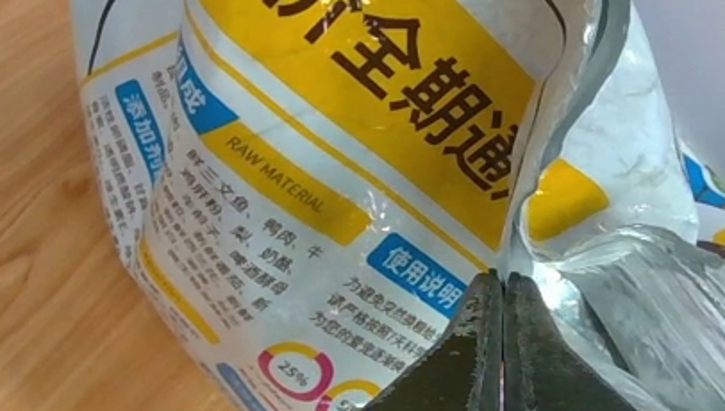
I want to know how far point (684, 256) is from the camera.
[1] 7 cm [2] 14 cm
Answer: [2]
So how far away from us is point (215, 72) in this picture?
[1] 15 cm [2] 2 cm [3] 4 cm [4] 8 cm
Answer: [1]
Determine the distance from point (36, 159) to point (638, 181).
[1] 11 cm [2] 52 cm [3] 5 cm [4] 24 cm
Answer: [4]
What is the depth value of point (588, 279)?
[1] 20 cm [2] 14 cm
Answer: [2]
